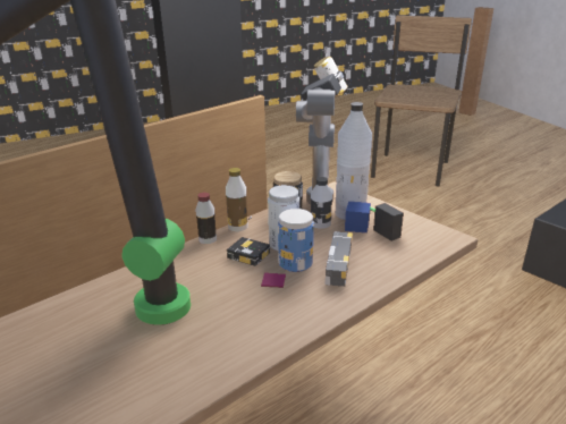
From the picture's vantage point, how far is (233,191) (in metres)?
1.43

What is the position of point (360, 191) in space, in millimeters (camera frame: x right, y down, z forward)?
(207, -55, 1500)

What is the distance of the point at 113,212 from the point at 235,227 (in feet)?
1.40

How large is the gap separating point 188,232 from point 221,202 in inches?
6.35

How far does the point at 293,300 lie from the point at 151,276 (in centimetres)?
31.5

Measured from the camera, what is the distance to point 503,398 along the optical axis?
1763 millimetres

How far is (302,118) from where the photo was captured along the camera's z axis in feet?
5.61

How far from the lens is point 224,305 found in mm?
1188

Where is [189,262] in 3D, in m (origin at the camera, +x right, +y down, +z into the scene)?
(-0.229, 0.124, 1.348)

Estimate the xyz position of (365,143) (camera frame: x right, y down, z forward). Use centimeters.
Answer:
(21.2, -17.5, 144.4)

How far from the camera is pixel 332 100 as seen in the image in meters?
1.41

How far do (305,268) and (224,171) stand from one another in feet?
2.34

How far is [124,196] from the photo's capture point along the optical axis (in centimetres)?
103.5

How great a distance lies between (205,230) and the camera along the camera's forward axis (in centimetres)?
141.0

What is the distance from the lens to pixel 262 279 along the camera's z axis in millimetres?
1270

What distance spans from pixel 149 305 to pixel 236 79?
1.92 m

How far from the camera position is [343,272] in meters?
1.23
